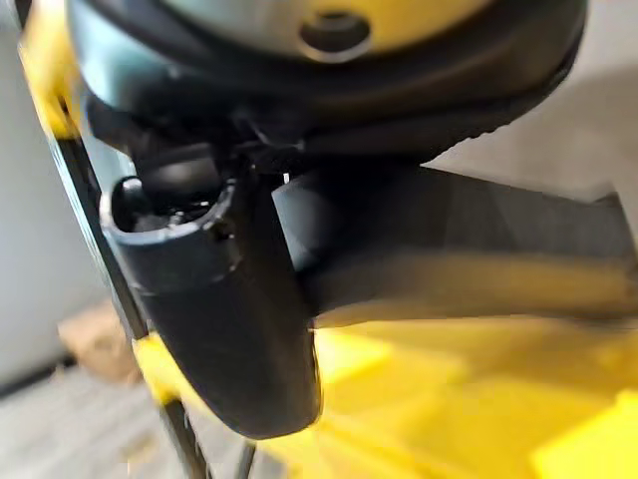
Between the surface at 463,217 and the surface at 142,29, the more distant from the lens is the surface at 463,217.
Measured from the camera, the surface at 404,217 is 8.3 cm away.
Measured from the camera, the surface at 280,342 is 7.6 cm away.
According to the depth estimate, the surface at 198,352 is 7.1 cm from the camera.
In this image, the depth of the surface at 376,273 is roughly 8.1 cm.
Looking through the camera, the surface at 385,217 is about 8.2 cm away.
